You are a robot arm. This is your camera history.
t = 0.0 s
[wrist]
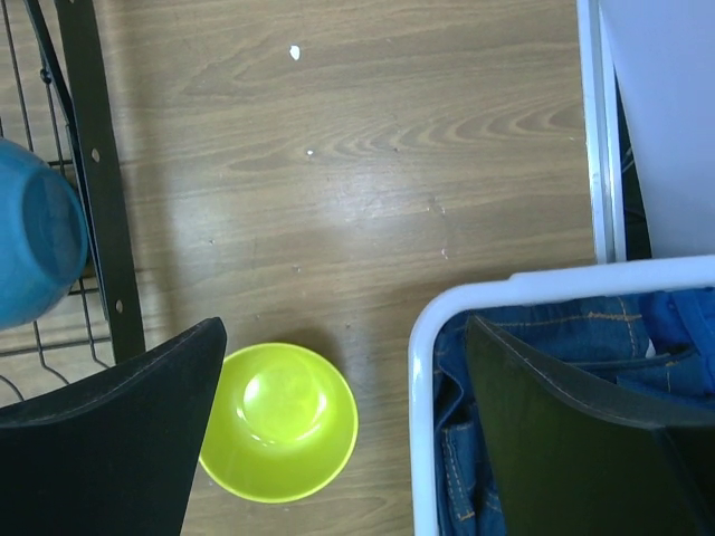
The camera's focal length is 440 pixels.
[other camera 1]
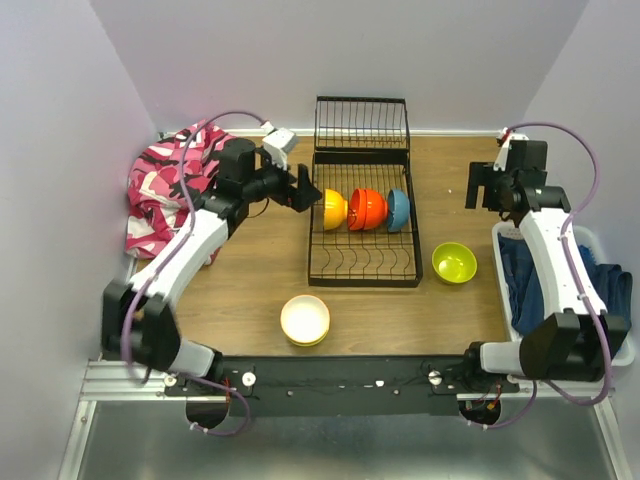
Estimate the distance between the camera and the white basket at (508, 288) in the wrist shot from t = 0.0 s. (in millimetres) 246
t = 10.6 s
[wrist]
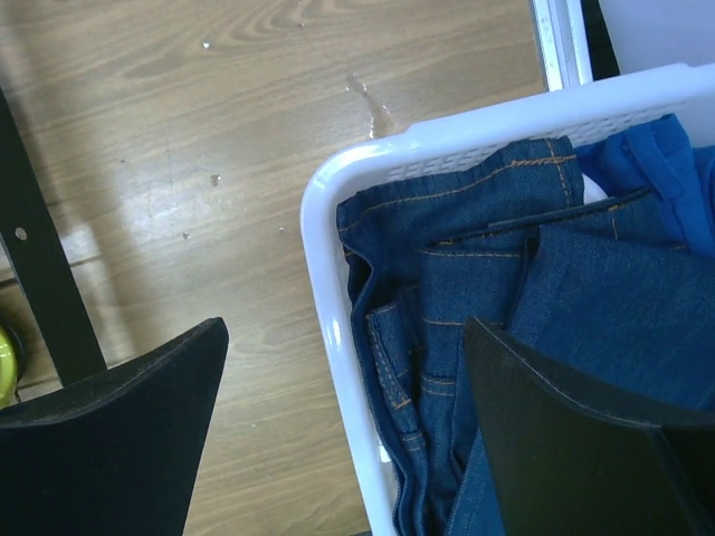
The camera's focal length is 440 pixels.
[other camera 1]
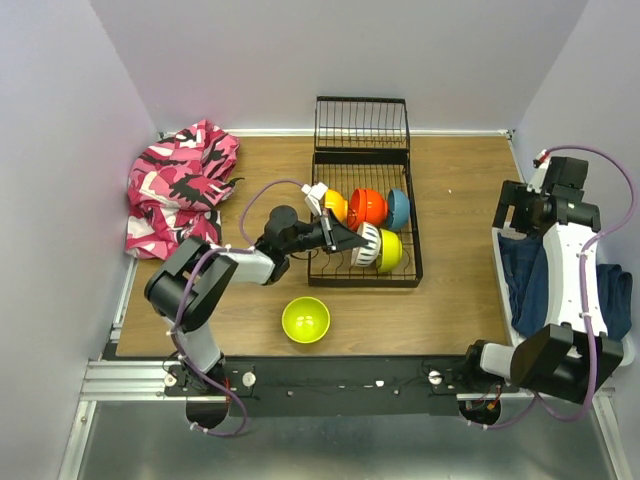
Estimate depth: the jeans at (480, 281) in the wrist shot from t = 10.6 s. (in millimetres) 229
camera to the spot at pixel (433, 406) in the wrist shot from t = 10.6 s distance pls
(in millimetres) 245
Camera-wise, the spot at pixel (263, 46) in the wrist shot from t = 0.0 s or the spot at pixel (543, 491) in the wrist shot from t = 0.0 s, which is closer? spot at pixel (543, 491) in the wrist shot from t = 0.0 s
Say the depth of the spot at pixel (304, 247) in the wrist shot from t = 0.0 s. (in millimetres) 339
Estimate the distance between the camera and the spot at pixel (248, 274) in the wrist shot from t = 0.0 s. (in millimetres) 337
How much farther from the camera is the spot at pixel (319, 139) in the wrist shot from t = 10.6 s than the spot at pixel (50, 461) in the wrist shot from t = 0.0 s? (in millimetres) 246
